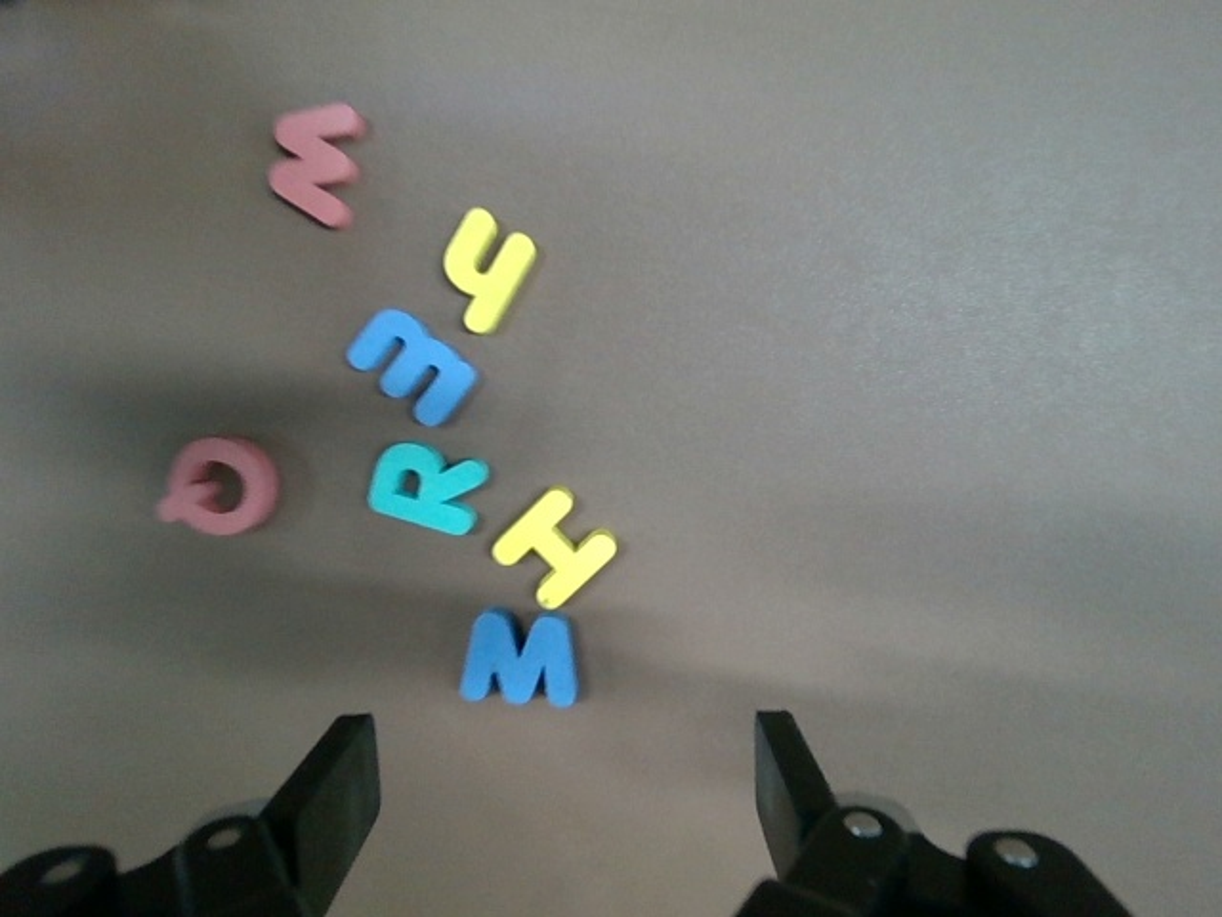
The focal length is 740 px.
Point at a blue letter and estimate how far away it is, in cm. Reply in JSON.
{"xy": [499, 660], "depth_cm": 24.4}
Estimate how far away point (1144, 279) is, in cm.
22.7
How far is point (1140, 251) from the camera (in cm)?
22.6
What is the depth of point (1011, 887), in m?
0.093
